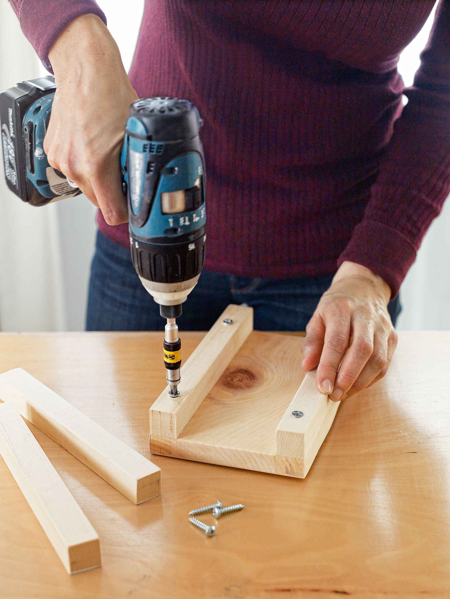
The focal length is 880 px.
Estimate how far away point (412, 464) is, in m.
0.767
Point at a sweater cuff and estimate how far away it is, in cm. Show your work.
Location: (380, 252)
Edges: (353, 233), (407, 270)
Size in pixels = sqrt((407 - 353)**2 + (270 - 233)**2) = 65 px
True size ~ 6.8 cm
Depth = focal length * true size / size in pixels = 880 * 6.8 / 65 = 92.1 cm
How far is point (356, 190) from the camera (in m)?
0.990
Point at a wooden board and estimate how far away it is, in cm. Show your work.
Location: (252, 410)
Edges: (150, 442), (315, 389)
Size in pixels = sqrt((315 - 150)**2 + (442 - 389)**2) = 173 px
True size ~ 15.7 cm
Depth = focal length * true size / size in pixels = 880 * 15.7 / 173 = 79.9 cm
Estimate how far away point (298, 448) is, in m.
0.740
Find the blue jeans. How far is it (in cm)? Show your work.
Location: (201, 304)
Edges: (91, 292), (400, 308)
Size in pixels = sqrt((400 - 91)**2 + (308 - 292)**2) = 309 px
True size ~ 35.8 cm
Depth = focal length * true size / size in pixels = 880 * 35.8 / 309 = 102.0 cm
